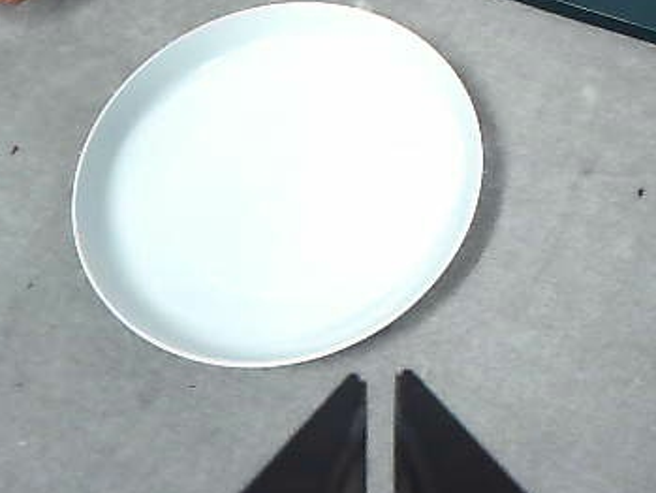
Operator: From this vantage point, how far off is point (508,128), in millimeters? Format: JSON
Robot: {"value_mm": 385}
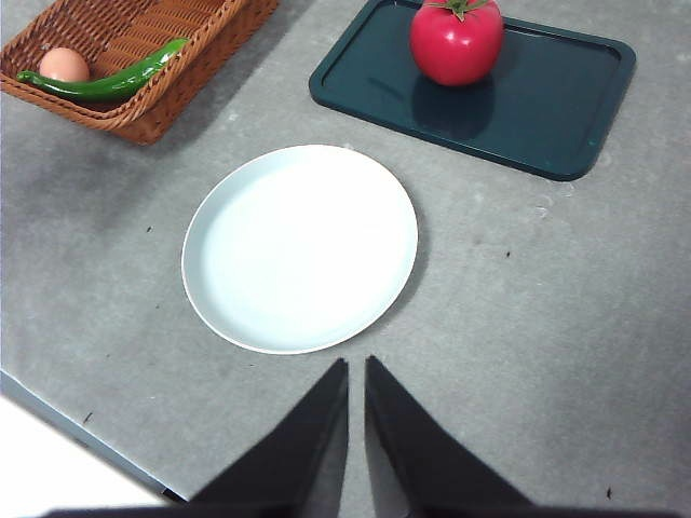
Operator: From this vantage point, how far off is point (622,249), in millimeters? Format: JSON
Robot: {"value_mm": 357}
